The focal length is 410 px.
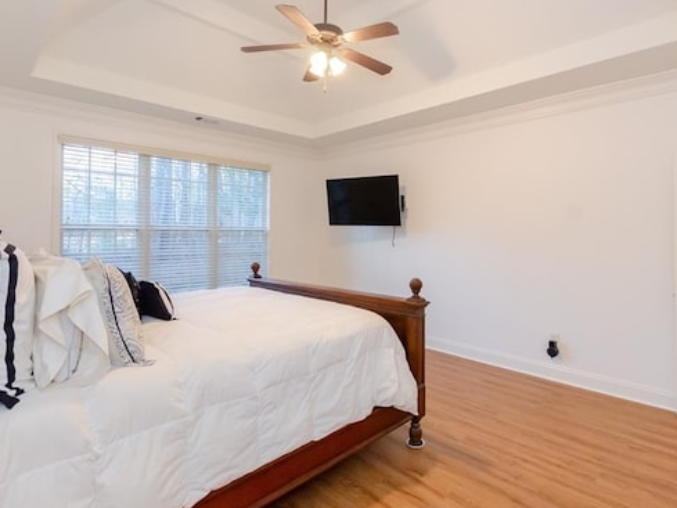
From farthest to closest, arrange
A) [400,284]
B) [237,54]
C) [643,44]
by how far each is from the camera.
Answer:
[400,284] > [237,54] > [643,44]

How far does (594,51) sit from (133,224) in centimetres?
441

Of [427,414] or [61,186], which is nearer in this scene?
[427,414]

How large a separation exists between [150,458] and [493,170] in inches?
148

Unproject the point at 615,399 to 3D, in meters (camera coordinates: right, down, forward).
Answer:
(2.25, 1.18, 3.19)

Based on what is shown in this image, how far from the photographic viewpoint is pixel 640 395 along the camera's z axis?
3.12 metres

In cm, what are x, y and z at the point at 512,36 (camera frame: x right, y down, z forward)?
(139, -173, 316)

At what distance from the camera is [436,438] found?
2.62 metres

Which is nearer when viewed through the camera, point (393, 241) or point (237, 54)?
point (237, 54)

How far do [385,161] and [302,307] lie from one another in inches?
115

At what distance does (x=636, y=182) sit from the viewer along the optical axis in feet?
10.3

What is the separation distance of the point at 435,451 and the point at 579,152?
2.77 m

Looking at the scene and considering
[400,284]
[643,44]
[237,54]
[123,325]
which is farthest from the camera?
[400,284]

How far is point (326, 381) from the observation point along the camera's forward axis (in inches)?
80.8

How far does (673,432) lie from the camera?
2621 mm

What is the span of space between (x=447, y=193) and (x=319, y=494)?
10.8 feet

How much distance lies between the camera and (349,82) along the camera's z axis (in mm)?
4358

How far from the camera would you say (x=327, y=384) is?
206 centimetres

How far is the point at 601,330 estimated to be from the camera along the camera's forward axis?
336 centimetres

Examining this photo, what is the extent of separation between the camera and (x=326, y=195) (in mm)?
5964

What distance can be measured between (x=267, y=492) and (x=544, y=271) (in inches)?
120

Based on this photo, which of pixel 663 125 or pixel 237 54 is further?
pixel 237 54

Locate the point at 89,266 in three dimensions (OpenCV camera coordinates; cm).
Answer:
(-104, 5, 181)
